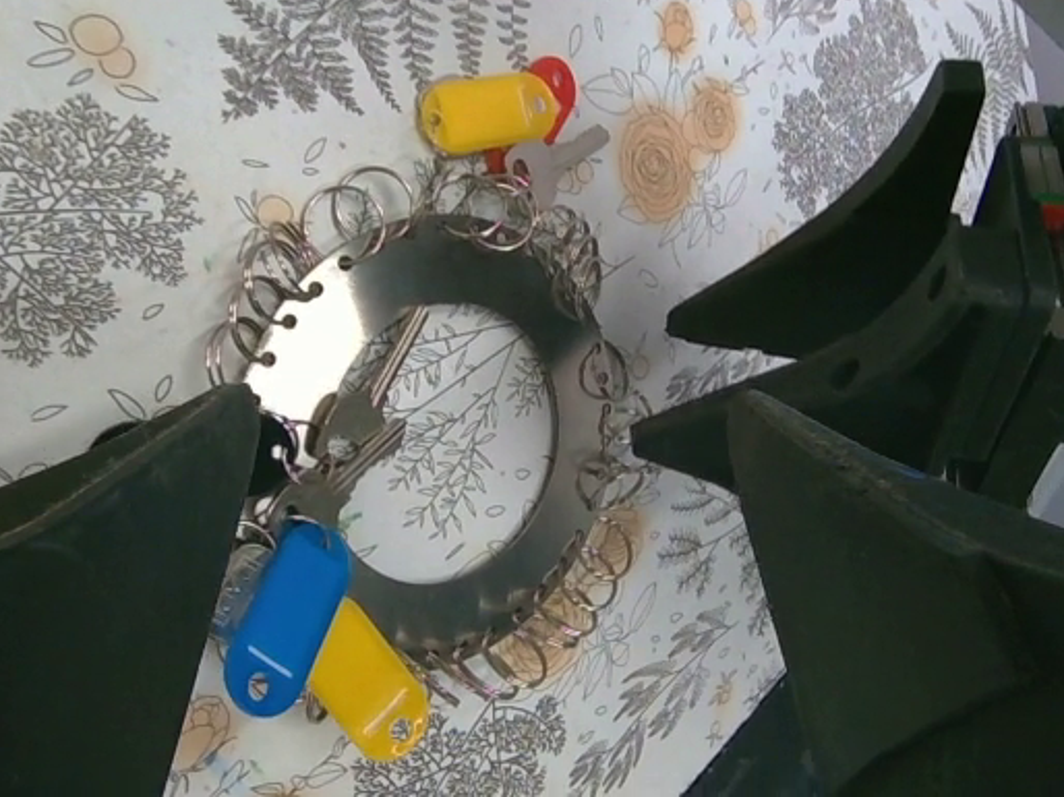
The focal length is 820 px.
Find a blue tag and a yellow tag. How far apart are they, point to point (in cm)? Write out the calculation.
Blue tag: pixel (280, 632), depth ≈ 19.4 cm
Yellow tag: pixel (363, 684), depth ≈ 21.2 cm
Difference across the image ≈ 2.7 cm
Depth difference = 21.2 - 19.4 = 1.8 cm
Straight-line distance = √(difference across the image² + depth difference²) = √(2.7² + 1.8²) = 3.2 cm
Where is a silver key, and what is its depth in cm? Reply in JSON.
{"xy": [535, 160], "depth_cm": 26.9}
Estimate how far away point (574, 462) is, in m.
0.28
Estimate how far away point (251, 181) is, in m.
0.21
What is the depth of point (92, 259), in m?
0.19
